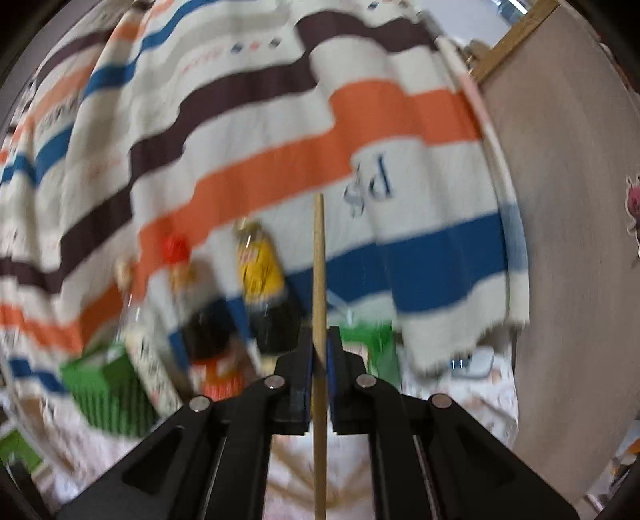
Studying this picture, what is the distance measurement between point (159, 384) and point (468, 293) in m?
0.388

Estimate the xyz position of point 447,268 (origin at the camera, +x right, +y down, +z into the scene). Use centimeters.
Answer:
(10.1, -0.1, 17.4)

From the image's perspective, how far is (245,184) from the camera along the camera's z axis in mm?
252

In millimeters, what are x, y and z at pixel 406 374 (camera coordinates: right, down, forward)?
(115, 136, 285)

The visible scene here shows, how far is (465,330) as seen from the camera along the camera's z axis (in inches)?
7.12

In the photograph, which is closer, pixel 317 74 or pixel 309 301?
pixel 317 74

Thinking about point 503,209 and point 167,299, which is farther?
point 167,299

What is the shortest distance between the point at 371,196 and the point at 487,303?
0.161m

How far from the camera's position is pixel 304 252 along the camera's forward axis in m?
0.275

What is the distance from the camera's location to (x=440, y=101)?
18.3 centimetres

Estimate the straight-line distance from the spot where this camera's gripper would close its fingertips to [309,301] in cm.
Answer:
16.1

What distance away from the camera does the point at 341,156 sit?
255 millimetres

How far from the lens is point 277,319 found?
0.802 ft

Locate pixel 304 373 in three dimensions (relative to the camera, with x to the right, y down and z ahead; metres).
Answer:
(-0.005, 0.039, 0.085)

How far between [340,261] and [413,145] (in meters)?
0.152

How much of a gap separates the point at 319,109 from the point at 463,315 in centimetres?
26.9

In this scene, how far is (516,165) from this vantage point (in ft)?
0.523

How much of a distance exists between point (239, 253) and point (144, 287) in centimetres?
17.5

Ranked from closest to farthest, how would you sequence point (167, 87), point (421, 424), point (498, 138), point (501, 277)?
1. point (421, 424)
2. point (498, 138)
3. point (501, 277)
4. point (167, 87)

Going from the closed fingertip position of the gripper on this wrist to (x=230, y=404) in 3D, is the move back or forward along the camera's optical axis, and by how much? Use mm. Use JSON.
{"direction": "back", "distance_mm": 58}

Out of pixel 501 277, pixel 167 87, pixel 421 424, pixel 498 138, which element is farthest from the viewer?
pixel 167 87

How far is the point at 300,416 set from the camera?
6.7cm

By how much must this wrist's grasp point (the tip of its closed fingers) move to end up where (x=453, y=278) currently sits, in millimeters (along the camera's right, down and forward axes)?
(108, -30, 47)

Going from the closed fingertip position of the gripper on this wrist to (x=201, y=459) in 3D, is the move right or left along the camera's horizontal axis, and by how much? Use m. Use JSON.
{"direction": "left", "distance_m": 0.034}

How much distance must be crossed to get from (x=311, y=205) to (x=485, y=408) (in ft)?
1.140

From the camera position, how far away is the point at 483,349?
0.846 ft

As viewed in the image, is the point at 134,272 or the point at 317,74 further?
the point at 134,272
